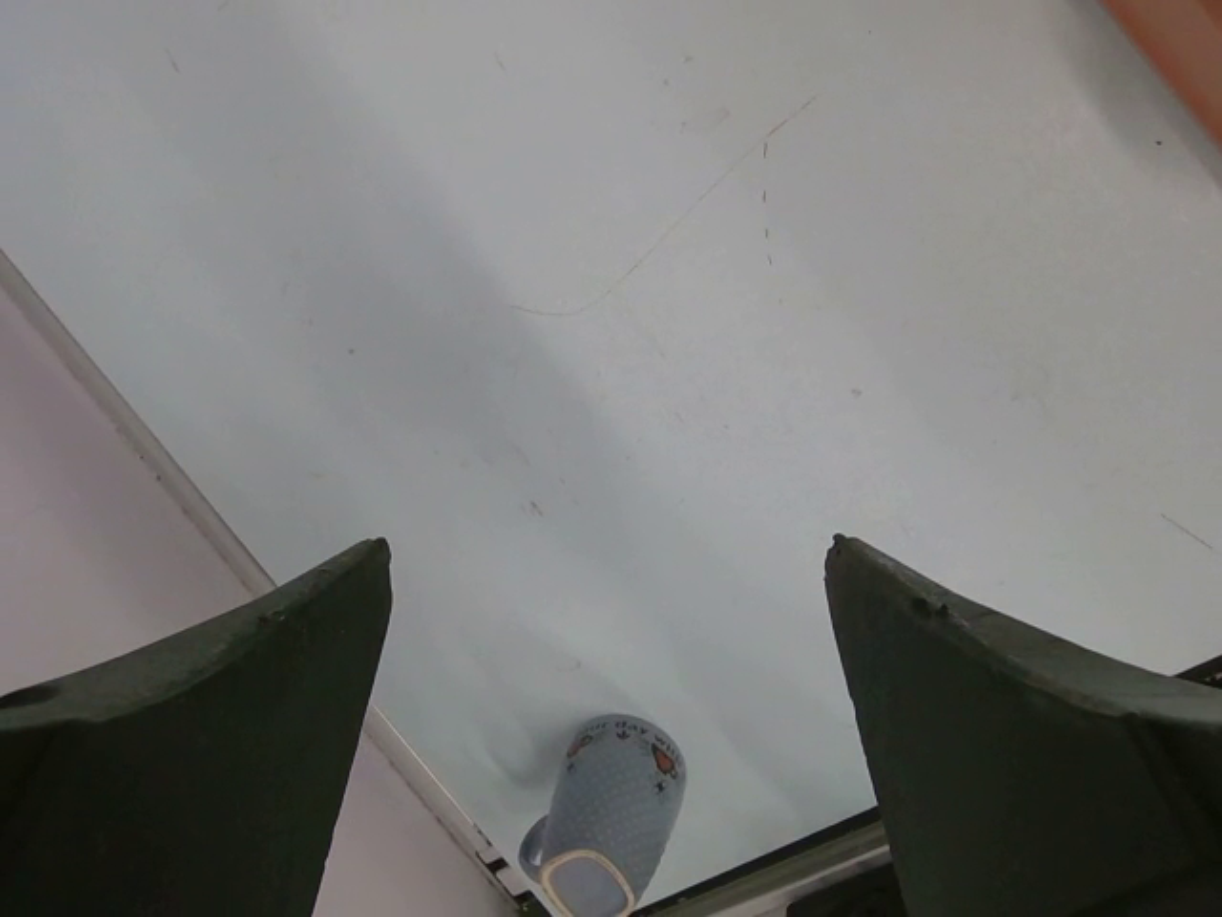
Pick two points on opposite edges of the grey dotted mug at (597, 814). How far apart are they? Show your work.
Physical span: about 6.1 cm
Edges: (554, 793), (664, 847)
Span in the image = sqrt((664 - 554)^2 + (847 - 793)^2) = 123 px
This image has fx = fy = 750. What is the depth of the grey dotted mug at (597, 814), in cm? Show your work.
Depth = focal length * physical span / span in the image = 750 * 6.1 / 123 = 37.2 cm
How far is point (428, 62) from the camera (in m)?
0.342
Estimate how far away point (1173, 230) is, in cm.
29.4
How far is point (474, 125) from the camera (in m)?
0.346
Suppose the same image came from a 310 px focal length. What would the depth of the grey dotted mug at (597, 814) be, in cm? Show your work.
Depth = focal length * physical span / span in the image = 310 * 6.1 / 123 = 15.4 cm
